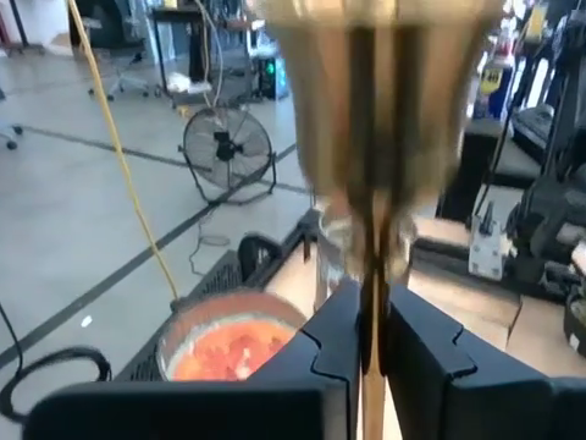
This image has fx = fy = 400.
1. Point to a brass candle stick holder, then give the depth in inches.
(375, 110), 2.8 inches
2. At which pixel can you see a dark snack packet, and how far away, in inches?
I don't see the dark snack packet anywhere in the frame.
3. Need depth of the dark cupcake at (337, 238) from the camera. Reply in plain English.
I don't see any dark cupcake in this image.
